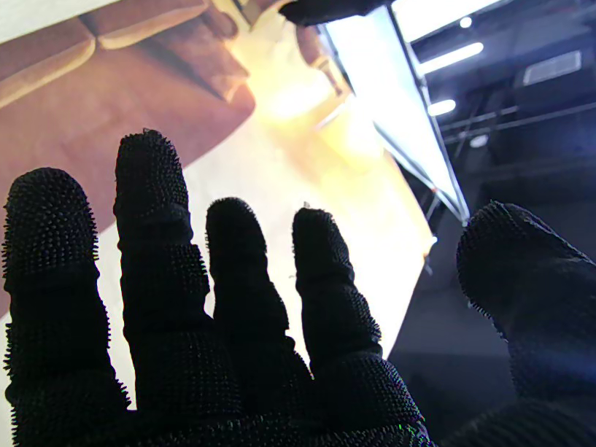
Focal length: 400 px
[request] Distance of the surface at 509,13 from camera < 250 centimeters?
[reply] Nope.
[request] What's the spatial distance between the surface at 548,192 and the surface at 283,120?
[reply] Approximately 303.6 centimeters.
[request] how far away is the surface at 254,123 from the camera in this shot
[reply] Approximately 99.6 centimeters.
